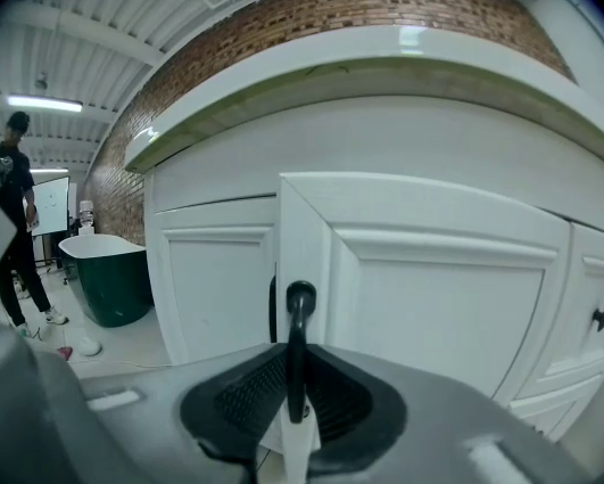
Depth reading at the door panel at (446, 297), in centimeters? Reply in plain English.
The door panel at (446, 297) sits 11.4cm from the camera.

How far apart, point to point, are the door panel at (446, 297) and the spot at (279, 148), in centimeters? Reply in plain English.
In the real scene, the door panel at (446, 297) and the spot at (279, 148) are separated by 20.1cm, point to point.

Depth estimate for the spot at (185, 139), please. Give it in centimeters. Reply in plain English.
The camera sees the spot at (185, 139) at a depth of 18.7cm.

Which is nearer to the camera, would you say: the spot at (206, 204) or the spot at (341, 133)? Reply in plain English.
Comparing how far the spot at (206, 204) and the spot at (341, 133) are from the camera, the nearer is the spot at (341, 133).

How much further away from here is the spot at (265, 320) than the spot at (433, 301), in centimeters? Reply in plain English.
Measured from the camera, the spot at (265, 320) sits behind the spot at (433, 301) by 6.5cm.

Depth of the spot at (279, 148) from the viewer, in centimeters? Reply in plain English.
In this image, the depth of the spot at (279, 148) is roughly 15.7cm.

